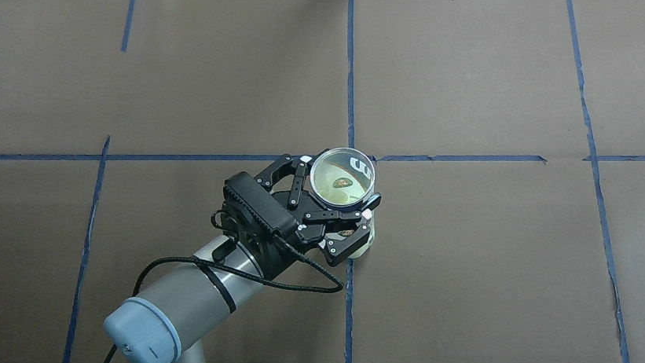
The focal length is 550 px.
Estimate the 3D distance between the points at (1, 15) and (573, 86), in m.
1.018
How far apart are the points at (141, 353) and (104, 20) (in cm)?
72.2
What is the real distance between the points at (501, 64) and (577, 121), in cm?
16.4
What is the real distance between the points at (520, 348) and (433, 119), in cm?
39.7
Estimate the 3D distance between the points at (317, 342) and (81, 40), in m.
0.685
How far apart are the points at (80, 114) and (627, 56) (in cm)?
95.4
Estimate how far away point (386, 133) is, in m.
0.914
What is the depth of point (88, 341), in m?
0.790
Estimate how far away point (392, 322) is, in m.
0.801
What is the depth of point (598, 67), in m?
0.967
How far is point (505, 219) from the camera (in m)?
0.861
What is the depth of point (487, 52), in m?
0.976
